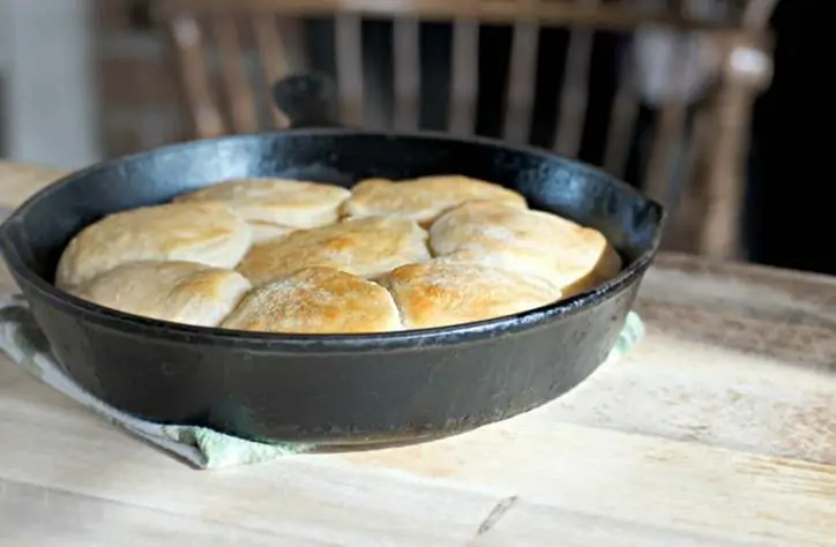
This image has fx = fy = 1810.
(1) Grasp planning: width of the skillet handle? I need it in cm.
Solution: Around 3.3 cm
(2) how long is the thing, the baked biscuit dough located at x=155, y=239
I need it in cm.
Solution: Around 7.6 cm
